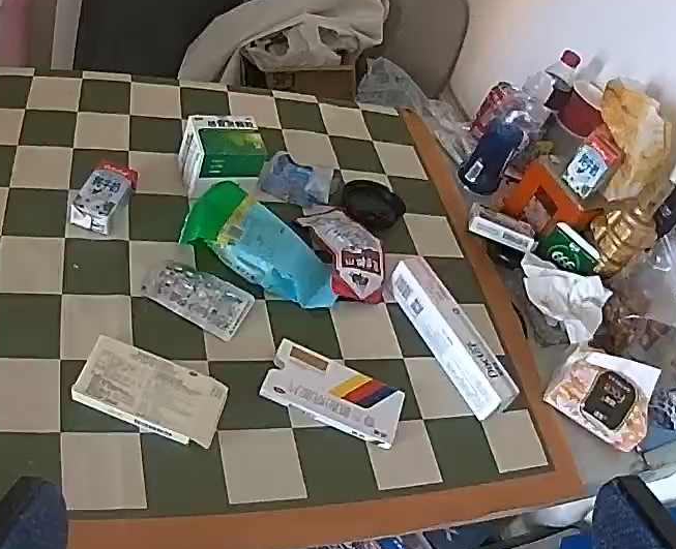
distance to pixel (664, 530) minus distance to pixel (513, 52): -121.1 cm
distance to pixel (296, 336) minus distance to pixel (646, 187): -14.7 cm
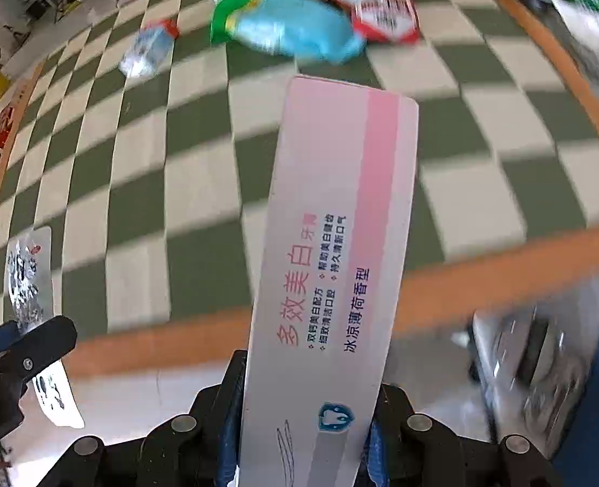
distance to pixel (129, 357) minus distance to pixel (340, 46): -4.5 cm
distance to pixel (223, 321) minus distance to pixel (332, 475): 16.9 cm
